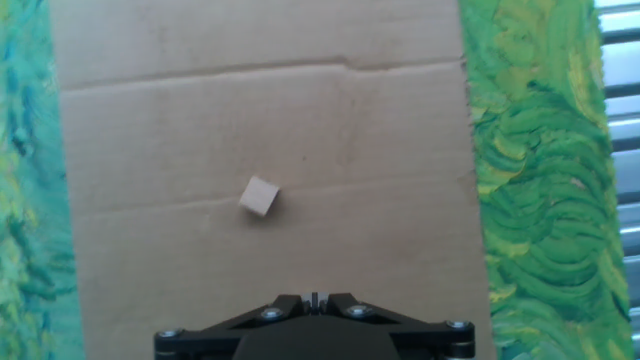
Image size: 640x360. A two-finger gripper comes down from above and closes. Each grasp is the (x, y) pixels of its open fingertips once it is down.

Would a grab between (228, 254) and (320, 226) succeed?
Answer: No

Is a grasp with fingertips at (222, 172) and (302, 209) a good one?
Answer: Yes

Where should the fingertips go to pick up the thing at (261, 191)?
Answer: [[233, 181], [287, 208]]

